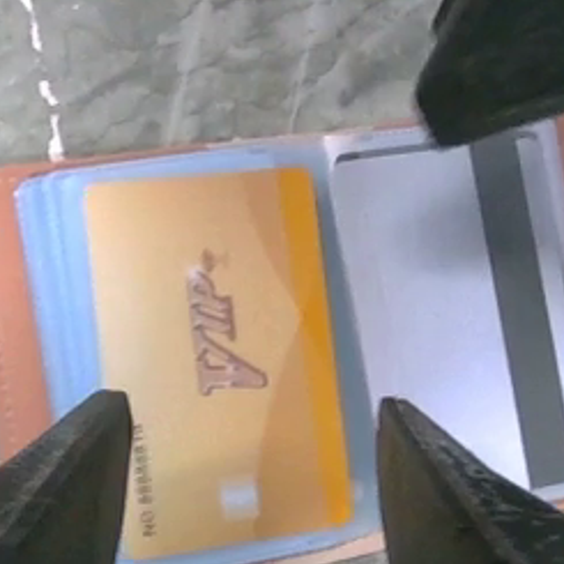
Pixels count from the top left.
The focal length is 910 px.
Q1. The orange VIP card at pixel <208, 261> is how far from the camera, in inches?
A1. About 8.2 inches.

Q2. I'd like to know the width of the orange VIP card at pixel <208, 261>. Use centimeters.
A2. About 5.3 centimeters.

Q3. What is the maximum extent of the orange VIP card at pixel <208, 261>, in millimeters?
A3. About 85 millimeters.

